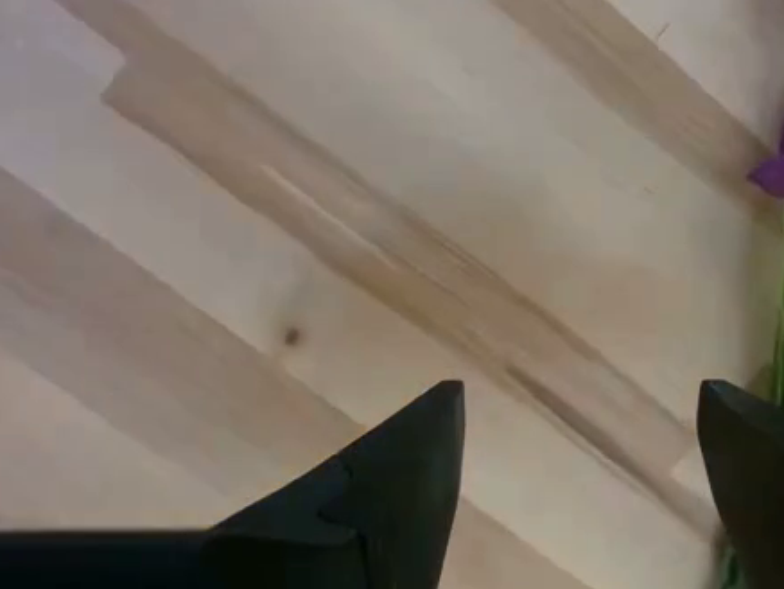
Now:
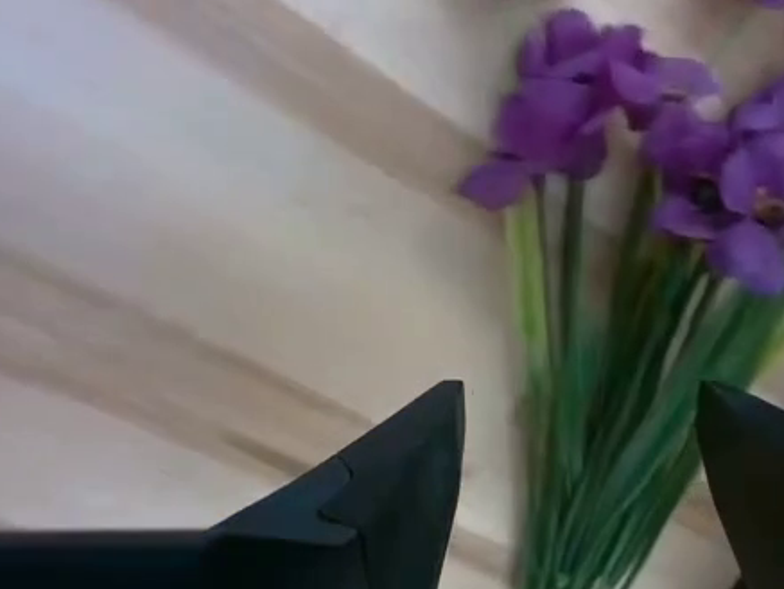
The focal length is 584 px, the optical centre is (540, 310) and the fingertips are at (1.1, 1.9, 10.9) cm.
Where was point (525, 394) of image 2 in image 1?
[770, 363]
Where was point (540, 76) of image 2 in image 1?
out of view
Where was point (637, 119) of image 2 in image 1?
out of view
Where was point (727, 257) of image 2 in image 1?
out of view
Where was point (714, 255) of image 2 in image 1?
out of view
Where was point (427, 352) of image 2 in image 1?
[686, 319]
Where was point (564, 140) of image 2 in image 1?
out of view
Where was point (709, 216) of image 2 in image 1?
out of view
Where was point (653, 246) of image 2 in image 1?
out of view
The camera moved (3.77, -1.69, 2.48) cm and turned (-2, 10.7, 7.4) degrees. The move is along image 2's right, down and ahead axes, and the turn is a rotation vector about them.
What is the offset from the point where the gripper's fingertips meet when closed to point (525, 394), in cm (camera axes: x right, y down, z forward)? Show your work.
Same point in image 1: (770, 363)
Lens distortion: small
Corrected for the turn = (770, 363) rotated by (2, -10.7, -7.4) degrees = (655, 319)
Parallax in x = 655 − 525 = 130 px
Pixels from centre = 655 − 540 = 115 px
Depth = (focal length × move right − pixels from centre × move ahead) / parallax = (584 × 3.77 − 115 × 2.48) / 130 = (2201.68 − 285.2) / 130 = 1916.48 / 130 = 14.7 cm
Right of the camera = (x − centre x) × depth / focal length = (525 − 540) × 14.7 / 584 = -0.4 cm
Down from the camera = (y − centre y) × depth / focal length = (394 − 310) × 14.7 / 584 = 2.1 cm
Offset = (right, down, depth) − fingertips = (-0.4, 2.1, 14.7) − (1.1, 1.9, 10.9) = (-1.5, 0.2, 3.8) cm
Between the fingers? no
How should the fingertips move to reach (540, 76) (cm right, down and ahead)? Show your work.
Same point in image 1: out of view, so can't triangulate
Depth ≈ 12.6 cm
Right of the camera = (x − centre x) × depth / focal length = (540 − 540) × 12.6 / 584 = 0.0 cm
Down from the camera = (y − centre y) × depth / focal length = (76 − 310) × 12.6 / 584 = -5.0 cm
Offset = (right, down, depth) − fingertips = (0.0, -5.0, 12.6) − (1.1, 1.9, 10.9) = (-1.1, -6.9, 1.7) cm
Between the fingers? no
